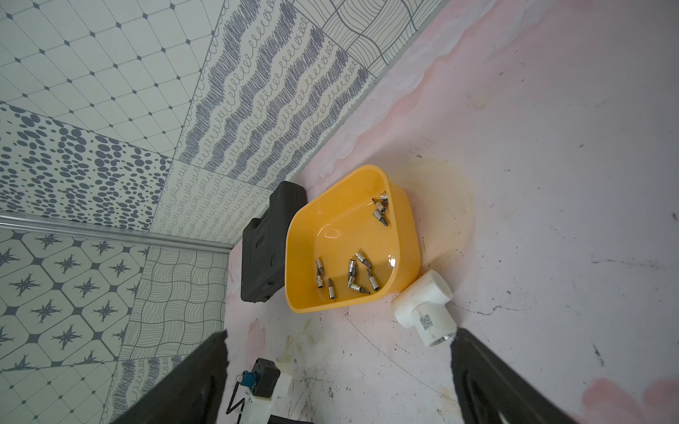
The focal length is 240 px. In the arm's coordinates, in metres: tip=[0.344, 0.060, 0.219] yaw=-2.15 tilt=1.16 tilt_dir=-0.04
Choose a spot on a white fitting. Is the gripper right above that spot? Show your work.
White fitting: pixel (418, 306)
Where the gripper would land: (511, 336)
Error right in the picture ~ -0.067 m
Error up in the picture ~ 0.024 m
Picture right, in the arm's axes = (cos(yaw), sin(yaw)) = (cos(-2.15), sin(-2.15)) = (-0.547, -0.837)
Picture up, in the arm's axes = (-sin(yaw), cos(yaw)) = (0.837, -0.547)
Move = error right * picture right + error up * picture up = -0.067 * (-0.547, -0.837) + 0.024 * (0.837, -0.547) = (0.057, 0.043) m
Goal = tip + move = (0.344, 0.060) + (0.057, 0.043) = (0.401, 0.103) m
Length of the move = sqrt(0.057**2 + 0.043**2) = 0.071 m
Lined up (within 0.02 m)? 0.071 >= 0.02, so no
